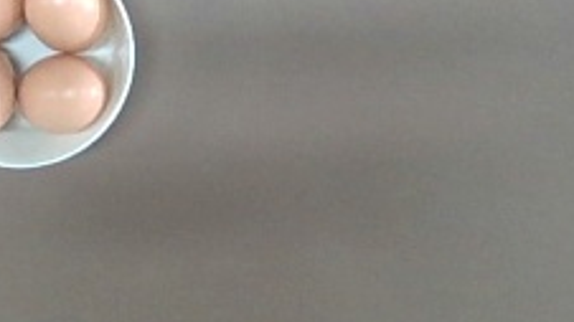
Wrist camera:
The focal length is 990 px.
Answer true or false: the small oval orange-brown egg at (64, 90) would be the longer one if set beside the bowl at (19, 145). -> False.
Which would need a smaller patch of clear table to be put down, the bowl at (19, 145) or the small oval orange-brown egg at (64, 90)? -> The small oval orange-brown egg.
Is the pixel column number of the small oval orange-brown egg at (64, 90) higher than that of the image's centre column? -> No.
